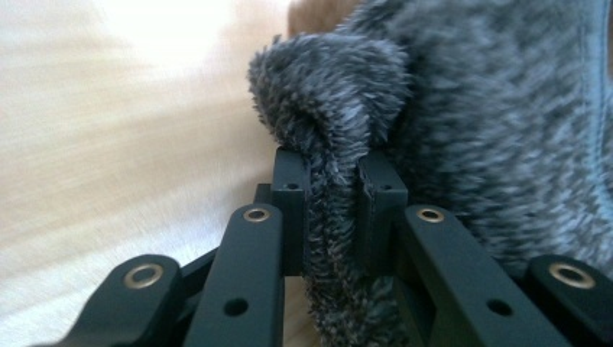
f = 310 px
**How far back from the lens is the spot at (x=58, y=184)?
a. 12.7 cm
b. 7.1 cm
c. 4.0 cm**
a.

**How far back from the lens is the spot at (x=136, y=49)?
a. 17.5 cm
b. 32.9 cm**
a.

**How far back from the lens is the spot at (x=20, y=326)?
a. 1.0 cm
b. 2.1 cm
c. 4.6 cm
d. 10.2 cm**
d.

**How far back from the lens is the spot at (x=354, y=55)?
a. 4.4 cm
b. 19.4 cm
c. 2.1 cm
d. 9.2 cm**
d.

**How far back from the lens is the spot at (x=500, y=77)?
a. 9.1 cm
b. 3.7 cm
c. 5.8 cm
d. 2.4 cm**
a.

